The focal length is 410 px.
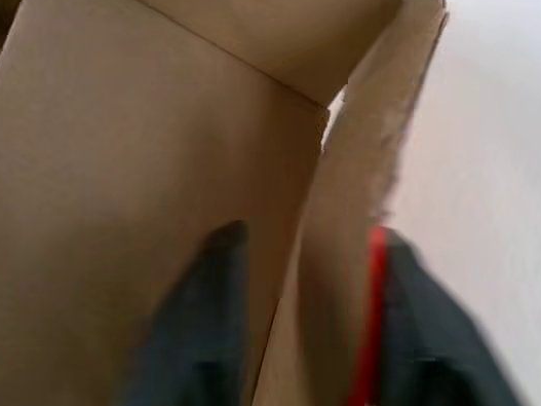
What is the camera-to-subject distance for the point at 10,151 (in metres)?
0.09

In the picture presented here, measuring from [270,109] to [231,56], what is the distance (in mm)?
21

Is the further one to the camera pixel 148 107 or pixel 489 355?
pixel 148 107

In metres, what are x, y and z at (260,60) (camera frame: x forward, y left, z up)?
(0.128, 0.003, 0.045)

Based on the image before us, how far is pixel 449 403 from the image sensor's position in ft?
0.20

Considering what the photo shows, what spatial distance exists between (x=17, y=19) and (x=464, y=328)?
109 mm

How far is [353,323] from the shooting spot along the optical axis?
0.235 ft

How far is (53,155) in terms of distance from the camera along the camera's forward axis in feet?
0.30

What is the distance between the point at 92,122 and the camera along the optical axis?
0.328 feet

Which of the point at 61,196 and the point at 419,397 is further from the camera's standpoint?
the point at 61,196

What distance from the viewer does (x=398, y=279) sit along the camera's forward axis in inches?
2.72

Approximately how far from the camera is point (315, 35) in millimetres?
119

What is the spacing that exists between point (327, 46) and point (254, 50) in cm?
2.3

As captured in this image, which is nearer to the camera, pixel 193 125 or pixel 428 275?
pixel 428 275

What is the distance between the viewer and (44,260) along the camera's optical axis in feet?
0.28

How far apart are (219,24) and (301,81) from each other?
0.03 metres

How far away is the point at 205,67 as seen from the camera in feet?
0.40

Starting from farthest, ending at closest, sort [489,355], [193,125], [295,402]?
[193,125] → [295,402] → [489,355]

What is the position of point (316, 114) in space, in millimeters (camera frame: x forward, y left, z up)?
(136, -15, 30)

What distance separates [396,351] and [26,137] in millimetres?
87

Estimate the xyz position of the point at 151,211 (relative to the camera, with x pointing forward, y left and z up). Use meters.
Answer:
(0.103, 0.030, -0.002)

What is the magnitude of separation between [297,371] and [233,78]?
87 millimetres

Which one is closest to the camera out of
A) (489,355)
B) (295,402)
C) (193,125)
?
(489,355)
